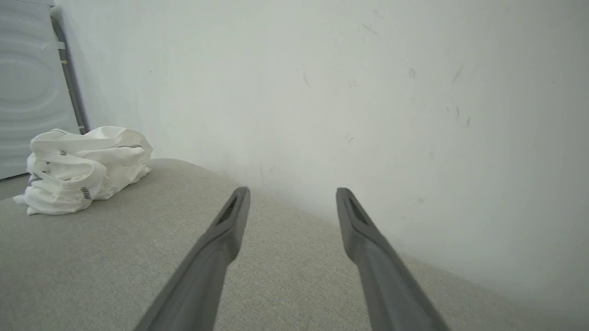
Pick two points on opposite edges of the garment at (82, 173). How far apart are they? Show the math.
Real size ≈ 12.4 cm
Edges: (80, 134), (85, 208)
Apparent size = √((85 - 80)² + (208 - 134)²) = 74 px
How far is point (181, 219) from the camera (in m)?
0.345
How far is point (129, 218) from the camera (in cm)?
33.6
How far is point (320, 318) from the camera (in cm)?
22.2
